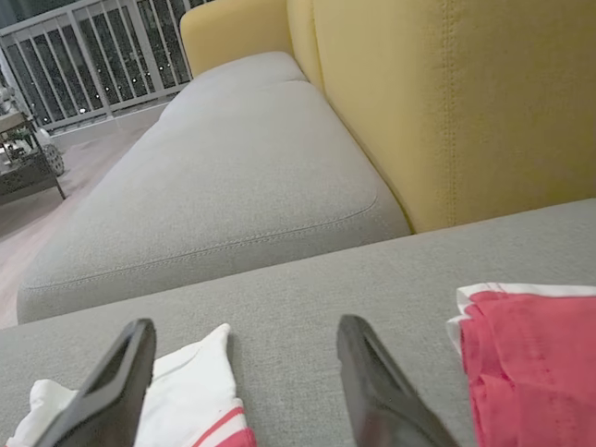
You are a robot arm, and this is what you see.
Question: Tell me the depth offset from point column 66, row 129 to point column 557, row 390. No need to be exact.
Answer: -3131 mm

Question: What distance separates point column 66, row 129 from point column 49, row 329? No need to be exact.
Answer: 3397 mm

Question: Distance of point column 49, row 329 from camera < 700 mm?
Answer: Yes

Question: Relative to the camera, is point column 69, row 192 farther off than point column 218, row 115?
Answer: Yes

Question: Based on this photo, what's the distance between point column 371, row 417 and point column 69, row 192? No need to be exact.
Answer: 2400 mm

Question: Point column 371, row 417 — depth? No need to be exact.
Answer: 79 mm

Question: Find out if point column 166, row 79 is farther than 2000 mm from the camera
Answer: Yes

